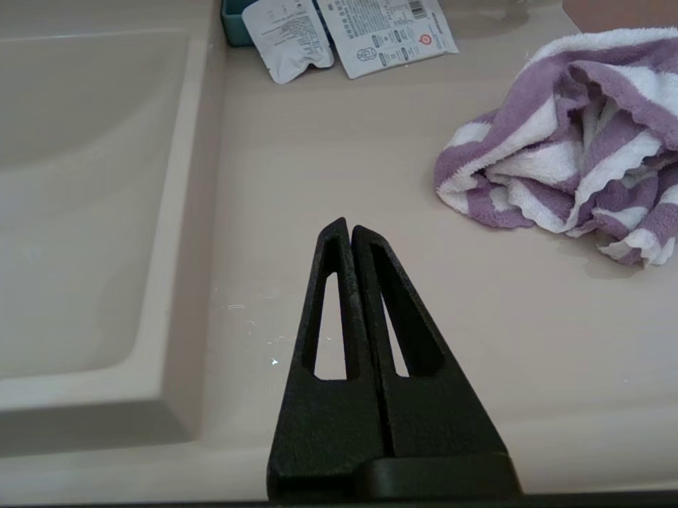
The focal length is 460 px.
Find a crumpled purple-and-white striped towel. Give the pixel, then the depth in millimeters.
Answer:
(608, 134), 284 millimeters

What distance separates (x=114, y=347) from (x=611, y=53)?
369 mm

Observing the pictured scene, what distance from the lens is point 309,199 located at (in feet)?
1.054

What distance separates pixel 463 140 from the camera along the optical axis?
306mm

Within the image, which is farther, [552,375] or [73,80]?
[73,80]

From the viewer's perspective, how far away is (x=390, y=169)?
33.7cm

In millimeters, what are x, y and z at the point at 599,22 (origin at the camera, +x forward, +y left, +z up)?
(489, -283, 252)

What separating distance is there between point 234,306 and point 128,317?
0.074m

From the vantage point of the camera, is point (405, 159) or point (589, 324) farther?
point (405, 159)

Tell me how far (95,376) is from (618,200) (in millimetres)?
313

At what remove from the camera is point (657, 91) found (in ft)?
0.896

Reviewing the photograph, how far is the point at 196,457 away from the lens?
0.731ft

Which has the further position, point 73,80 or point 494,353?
point 73,80

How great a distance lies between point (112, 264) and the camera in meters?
0.316

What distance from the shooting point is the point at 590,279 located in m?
0.281

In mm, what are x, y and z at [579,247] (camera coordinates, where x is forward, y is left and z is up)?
(296, -158, 4)

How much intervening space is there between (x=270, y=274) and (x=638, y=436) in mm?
218

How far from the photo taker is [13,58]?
0.362 meters
